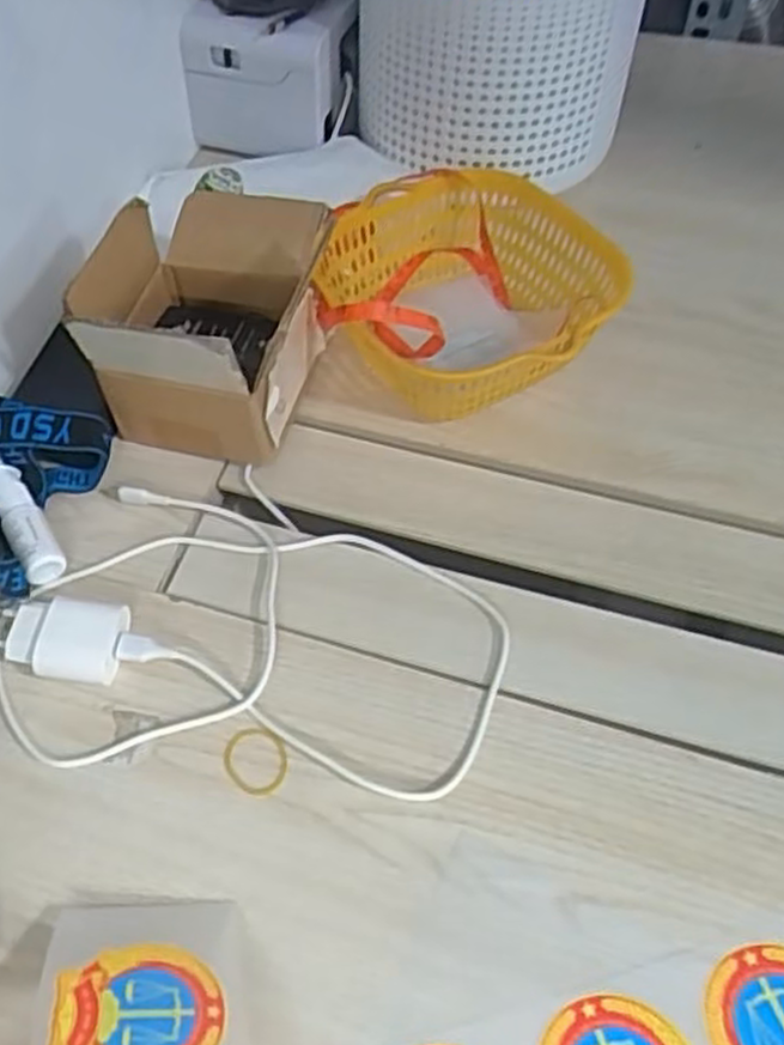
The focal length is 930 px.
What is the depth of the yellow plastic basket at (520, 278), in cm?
58.3
